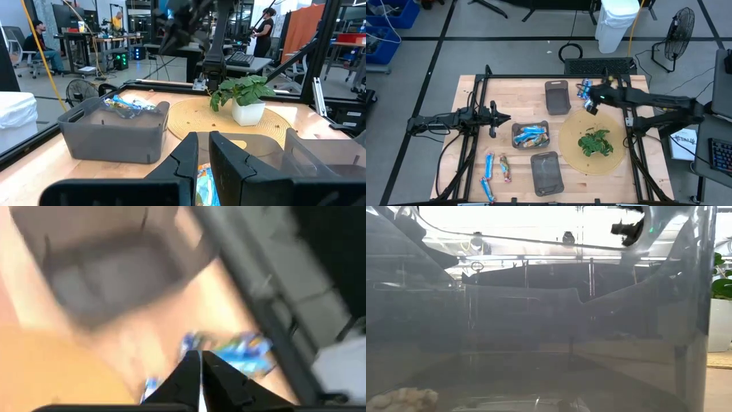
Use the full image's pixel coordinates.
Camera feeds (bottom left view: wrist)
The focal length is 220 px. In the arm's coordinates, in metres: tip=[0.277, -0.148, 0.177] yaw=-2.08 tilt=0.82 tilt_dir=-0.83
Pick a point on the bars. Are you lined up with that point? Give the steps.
Bars: at (234, 348)
Spot straight below the gripper: (138, 393)
Error right in the image ≈ 0.118 m
Error up in the image ≈ 0.059 m
Image right, in the arm's axes = (cos(yaw), sin(yaw)) = (cos(-2.08), sin(-2.08)) = (-0.487, -0.873)
Image up, in the arm's axes = (-sin(yaw), cos(yaw)) = (0.873, -0.487)
Move = error right × image right + error up × image up = 0.118 × (-0.487, -0.873) + 0.059 × (0.873, -0.487) = (-0.006, -0.132) m
Target = tip + move = (0.277, -0.148) + (-0.006, -0.132) = (0.271, -0.280) m
Distance to move = √((-0.006)² + (-0.132)²) = 0.132 m
Lined up (within 0.02 m)? 0.132 ≥ 0.02, so no
